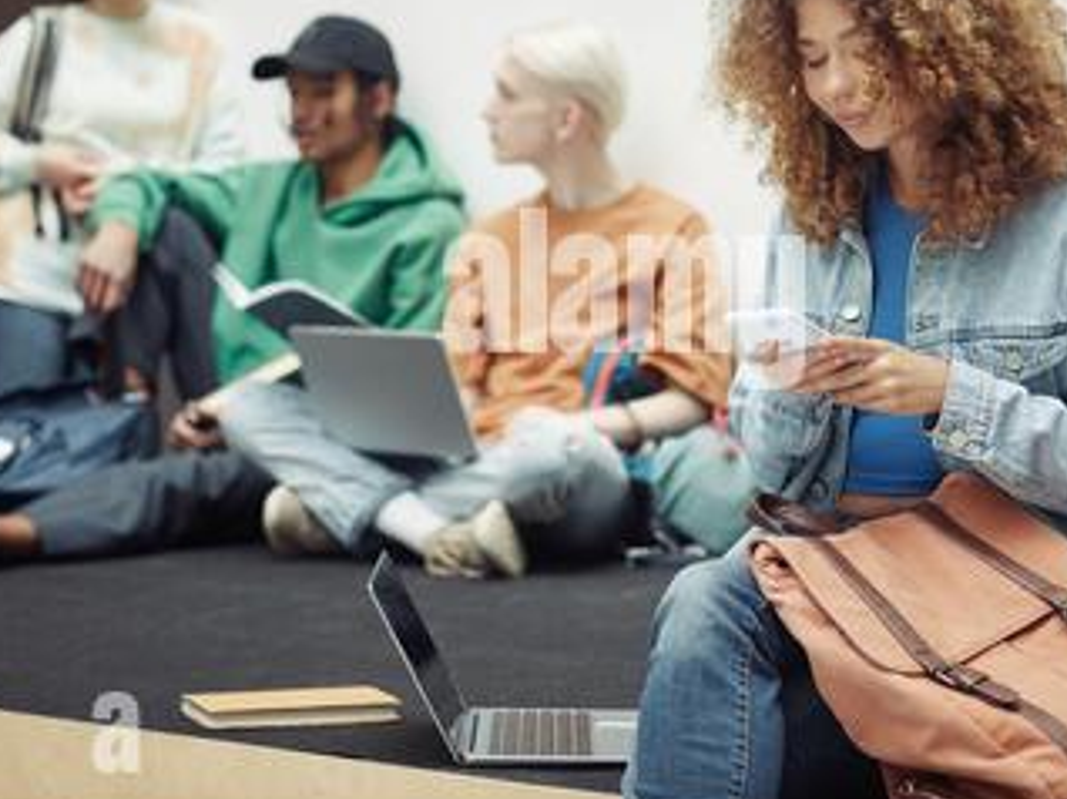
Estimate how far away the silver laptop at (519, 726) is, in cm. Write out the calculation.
Edge pixels: (367, 594), (626, 760)
Physical size ≈ 29.8 cm
Apparent size = √((626 − 367)² + (760 − 594)²) = 308 px
Focal length ≈ 2380 px
Depth = focal length × physical size / apparent size = 2380 × 29.8 / 308 = 230.3 cm
